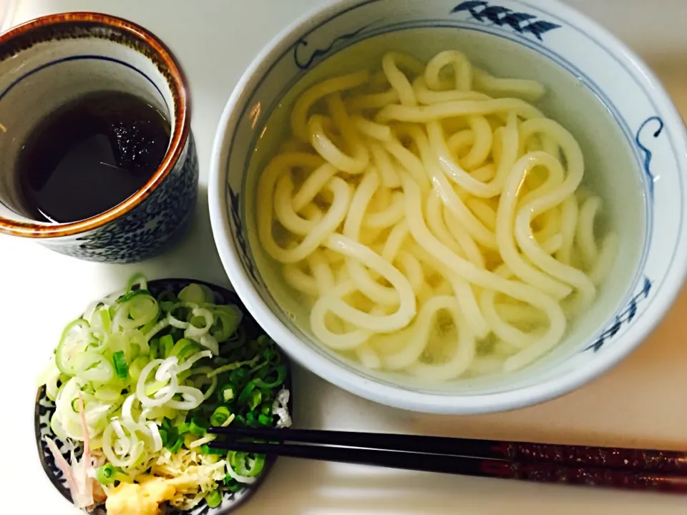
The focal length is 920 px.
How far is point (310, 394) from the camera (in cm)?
37.4
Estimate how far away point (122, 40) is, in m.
0.350
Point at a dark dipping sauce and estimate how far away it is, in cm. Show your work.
Pixel: (91, 156)
Edges: (25, 199), (161, 113)
Size in the image = sqrt((161 - 25)^2 + (199 - 113)^2) = 161 px
True size ≈ 6.6 cm
Depth = focal length * true size / size in the image = 920 * 6.6 / 161 = 37.7 cm
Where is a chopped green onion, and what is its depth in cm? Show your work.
Pixel: (70, 347)
Edges: (61, 372), (80, 318)
Size in the image = sqrt((80 - 61)^2 + (372 - 318)^2) = 57 px
True size ≈ 2.3 cm
Depth = focal length * true size / size in the image = 920 * 2.3 / 57 = 37.1 cm
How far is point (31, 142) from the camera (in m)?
0.380
